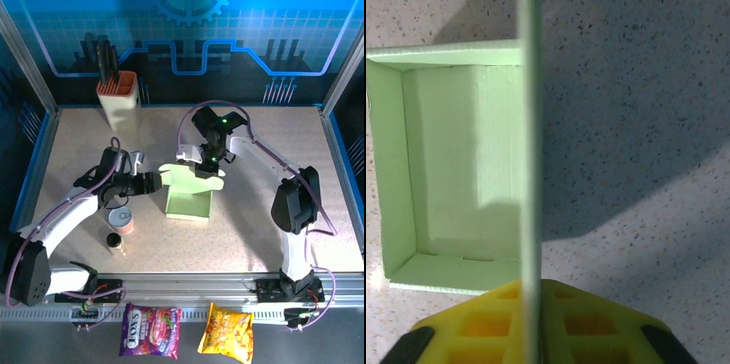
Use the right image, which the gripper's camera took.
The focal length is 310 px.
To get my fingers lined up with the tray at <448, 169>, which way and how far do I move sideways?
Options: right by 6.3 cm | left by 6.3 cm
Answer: left by 6.3 cm
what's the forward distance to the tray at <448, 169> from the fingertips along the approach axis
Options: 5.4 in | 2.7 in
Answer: 5.4 in
